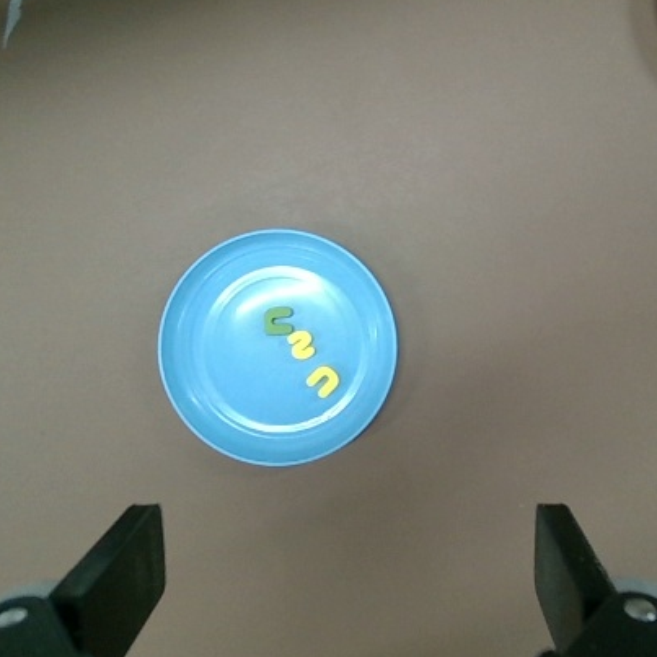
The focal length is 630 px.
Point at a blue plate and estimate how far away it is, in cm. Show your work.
Pixel: (279, 330)
Opposite edges: (194, 264), (360, 430)
Span in pixels = √((360 − 194)² + (430 − 264)²) = 235 px
True span ≈ 19.9 cm
Depth = focal length × true span ÷ span in pixels = 630 × 19.9 ÷ 235 = 53.3 cm
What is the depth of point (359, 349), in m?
0.551
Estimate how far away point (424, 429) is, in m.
0.560
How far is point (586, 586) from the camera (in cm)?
11.4
